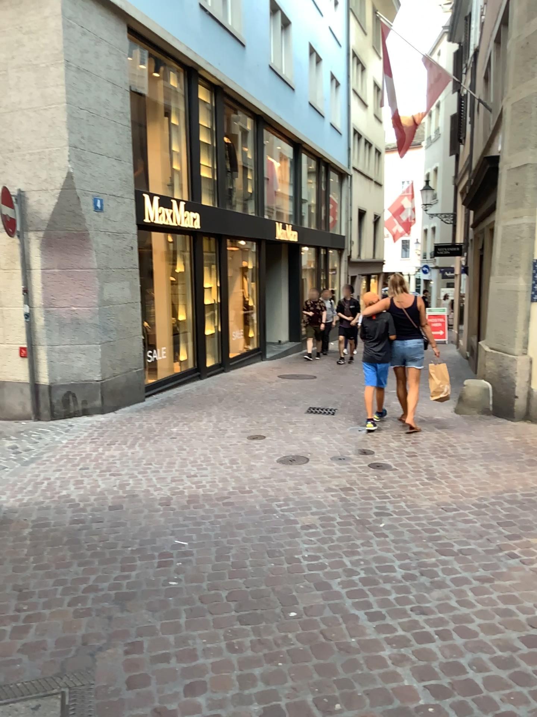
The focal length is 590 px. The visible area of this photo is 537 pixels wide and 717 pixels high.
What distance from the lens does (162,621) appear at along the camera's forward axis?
2.53 meters

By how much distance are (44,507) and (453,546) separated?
8.57 ft

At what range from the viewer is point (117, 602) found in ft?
8.85

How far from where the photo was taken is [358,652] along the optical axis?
2.30 metres

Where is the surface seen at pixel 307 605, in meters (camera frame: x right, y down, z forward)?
(0.18, 1.14, 2.66)

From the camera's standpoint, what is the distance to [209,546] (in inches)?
130

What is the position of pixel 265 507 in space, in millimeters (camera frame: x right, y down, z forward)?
(-11, 1036, 3941)

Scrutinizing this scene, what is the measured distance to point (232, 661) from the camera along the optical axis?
2.26 metres

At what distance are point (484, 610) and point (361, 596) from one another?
535mm

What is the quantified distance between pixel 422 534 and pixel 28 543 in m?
2.26

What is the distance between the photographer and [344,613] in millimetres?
2584

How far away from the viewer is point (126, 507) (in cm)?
394

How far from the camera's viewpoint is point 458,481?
441cm

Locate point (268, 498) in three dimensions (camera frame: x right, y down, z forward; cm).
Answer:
(1, 102, 411)

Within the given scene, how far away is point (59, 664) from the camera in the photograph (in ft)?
7.38
